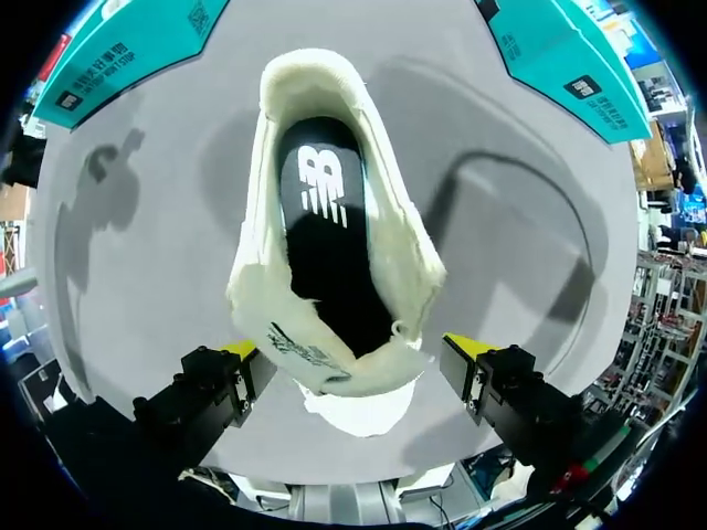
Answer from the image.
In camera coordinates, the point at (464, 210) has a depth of 0.21 m.
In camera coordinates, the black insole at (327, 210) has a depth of 0.15 m.
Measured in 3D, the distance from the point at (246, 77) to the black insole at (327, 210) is 0.18 m.
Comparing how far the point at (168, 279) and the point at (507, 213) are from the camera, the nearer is the point at (168, 279).
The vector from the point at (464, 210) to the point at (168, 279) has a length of 0.31 m.
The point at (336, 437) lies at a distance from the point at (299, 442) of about 0.05 m.
